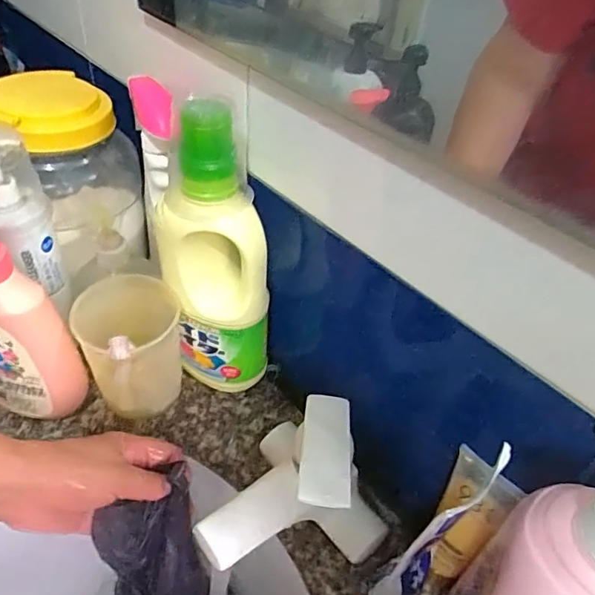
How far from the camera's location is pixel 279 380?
52.2 cm

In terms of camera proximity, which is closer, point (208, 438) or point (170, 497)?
point (170, 497)

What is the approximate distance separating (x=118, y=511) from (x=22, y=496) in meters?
0.073

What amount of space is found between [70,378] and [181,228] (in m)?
0.170

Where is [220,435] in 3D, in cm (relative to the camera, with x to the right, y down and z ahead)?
(-7.3, 13.0, 47.9)

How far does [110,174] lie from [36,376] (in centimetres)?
20.4

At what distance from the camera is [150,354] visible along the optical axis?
42.4cm

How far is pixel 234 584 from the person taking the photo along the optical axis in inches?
19.58

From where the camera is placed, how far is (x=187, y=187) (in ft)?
1.267

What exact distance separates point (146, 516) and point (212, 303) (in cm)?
17.8

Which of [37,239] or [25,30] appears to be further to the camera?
[25,30]

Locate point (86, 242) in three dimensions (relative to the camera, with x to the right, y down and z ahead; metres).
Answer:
(-0.257, -0.068, 0.615)

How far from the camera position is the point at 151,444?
1.354ft

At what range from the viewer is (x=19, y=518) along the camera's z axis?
1.156 feet

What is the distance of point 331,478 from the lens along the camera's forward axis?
326 mm

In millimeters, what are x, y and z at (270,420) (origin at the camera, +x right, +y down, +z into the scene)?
(-26, 118, 488)

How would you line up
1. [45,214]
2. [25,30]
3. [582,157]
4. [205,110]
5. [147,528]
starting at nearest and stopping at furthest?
[205,110]
[147,528]
[45,214]
[582,157]
[25,30]

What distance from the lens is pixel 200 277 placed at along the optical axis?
42.8cm

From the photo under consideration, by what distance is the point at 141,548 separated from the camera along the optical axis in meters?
0.399

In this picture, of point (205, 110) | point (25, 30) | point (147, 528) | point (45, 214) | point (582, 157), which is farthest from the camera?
point (25, 30)

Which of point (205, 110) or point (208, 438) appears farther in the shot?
point (208, 438)

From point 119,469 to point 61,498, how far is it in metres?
0.041

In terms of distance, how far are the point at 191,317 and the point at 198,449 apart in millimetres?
126
